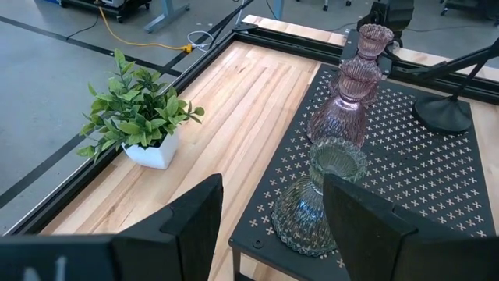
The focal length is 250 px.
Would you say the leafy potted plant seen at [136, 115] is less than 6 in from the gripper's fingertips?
Nope
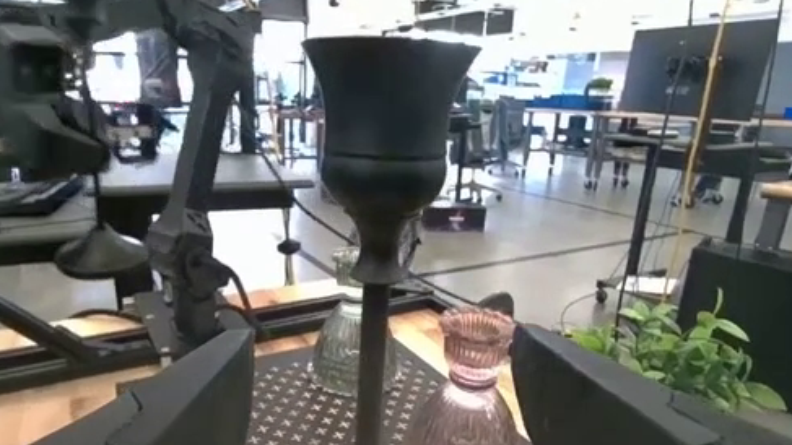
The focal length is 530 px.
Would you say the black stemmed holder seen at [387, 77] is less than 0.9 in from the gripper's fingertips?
Nope
